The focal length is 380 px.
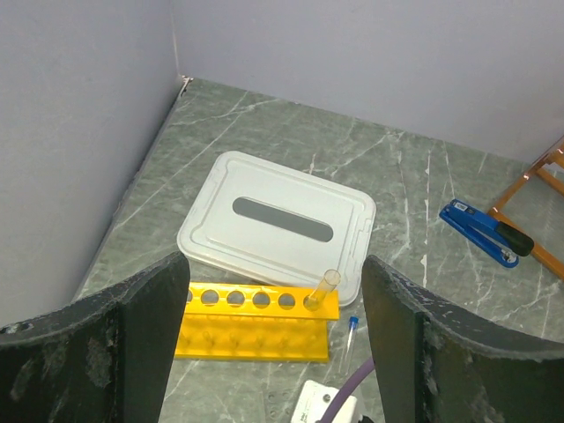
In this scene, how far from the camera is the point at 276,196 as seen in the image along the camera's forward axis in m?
0.645

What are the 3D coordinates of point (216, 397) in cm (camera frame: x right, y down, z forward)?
(-8.6, 24.4, 49.6)

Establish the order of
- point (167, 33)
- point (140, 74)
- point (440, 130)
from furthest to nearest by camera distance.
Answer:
point (440, 130) → point (167, 33) → point (140, 74)

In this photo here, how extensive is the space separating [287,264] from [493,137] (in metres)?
0.497

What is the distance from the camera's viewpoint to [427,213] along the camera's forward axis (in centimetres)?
68.0

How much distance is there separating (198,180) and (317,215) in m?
0.214

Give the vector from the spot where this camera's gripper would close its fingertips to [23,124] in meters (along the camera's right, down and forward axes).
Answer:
(-0.268, -0.109, 0.252)

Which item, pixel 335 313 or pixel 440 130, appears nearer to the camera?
pixel 335 313

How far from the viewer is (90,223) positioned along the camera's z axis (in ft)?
1.888

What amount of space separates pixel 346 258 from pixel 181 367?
0.289 meters

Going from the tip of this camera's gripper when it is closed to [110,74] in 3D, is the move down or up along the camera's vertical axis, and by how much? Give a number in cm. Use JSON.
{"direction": "up", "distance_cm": 21.1}

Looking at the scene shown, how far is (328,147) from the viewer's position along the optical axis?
0.730 m

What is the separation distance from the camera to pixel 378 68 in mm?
677

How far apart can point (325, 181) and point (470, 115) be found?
0.313 meters

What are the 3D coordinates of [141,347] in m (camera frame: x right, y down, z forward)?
(-0.037, 0.036, 0.101)

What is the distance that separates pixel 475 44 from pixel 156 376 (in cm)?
67.9

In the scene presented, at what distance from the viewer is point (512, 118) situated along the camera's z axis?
69.6 centimetres

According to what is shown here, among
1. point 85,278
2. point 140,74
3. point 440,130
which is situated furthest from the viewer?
point 440,130

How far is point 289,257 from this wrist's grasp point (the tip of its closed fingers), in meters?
0.446

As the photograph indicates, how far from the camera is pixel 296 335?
1.751ft

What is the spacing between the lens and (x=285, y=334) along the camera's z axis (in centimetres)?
53.2

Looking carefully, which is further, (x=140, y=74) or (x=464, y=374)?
(x=140, y=74)

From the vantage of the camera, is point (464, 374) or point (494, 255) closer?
point (464, 374)

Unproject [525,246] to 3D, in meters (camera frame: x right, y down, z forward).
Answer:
(0.395, 0.056, 0.602)

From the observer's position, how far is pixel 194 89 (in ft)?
2.524

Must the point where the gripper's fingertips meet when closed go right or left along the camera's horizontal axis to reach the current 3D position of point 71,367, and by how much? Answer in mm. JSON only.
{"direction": "left", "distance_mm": 36}

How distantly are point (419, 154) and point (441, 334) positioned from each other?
2.401 feet
